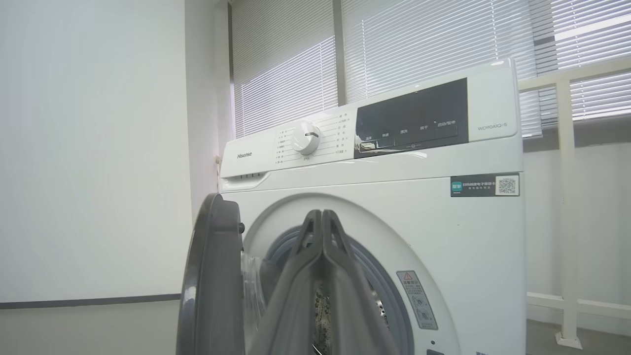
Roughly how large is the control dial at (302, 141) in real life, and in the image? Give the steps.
Physical size ≈ 5.5 cm
Opposite edges: (297, 151), (313, 125)
Apparent size = sqrt((313 - 297)^2 + (151 - 125)^2) = 31 px
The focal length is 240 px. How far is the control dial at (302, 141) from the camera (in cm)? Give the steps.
Distance from the camera = focal length * physical size / apparent size = 240 * 5.5 / 31 = 42.6 cm
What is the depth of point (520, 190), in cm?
24.5
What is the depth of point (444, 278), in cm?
29.4
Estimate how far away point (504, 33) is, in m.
1.126
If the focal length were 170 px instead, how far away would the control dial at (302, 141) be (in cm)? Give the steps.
Distance from the camera = focal length * physical size / apparent size = 170 * 5.5 / 31 = 30.2 cm
